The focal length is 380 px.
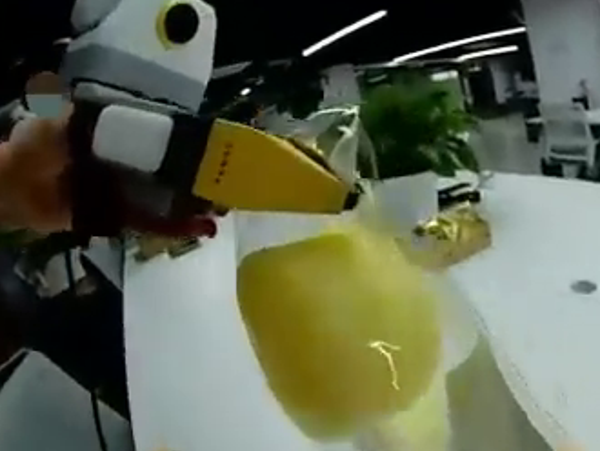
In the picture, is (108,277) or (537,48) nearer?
(108,277)

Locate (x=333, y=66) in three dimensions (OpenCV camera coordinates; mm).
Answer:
(452, -2517, 5668)

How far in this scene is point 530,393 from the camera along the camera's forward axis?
29.3 cm

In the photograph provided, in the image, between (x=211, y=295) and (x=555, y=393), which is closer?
(x=555, y=393)

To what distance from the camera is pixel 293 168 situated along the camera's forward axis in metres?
0.12

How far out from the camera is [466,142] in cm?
76.4

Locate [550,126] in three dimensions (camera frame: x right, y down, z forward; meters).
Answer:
(2.147, -0.978, 2.812)

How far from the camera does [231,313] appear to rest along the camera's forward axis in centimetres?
68.5

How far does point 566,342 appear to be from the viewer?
33.8 centimetres

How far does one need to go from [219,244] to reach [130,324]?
1.576 feet

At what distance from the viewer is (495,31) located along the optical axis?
459.9 cm

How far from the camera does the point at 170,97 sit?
0.629ft

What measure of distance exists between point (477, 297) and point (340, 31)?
224.60 inches

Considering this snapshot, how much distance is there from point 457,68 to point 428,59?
456 millimetres

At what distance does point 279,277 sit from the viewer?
129 millimetres

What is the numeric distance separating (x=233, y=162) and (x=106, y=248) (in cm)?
153.2

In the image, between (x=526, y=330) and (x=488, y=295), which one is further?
(x=488, y=295)

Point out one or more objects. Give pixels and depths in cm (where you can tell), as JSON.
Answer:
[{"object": "bag", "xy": [471, 377]}, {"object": "rounded yellow silicone block", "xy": [331, 322], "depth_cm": 11.6}, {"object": "potted plant", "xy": [417, 131], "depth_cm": 72.7}]
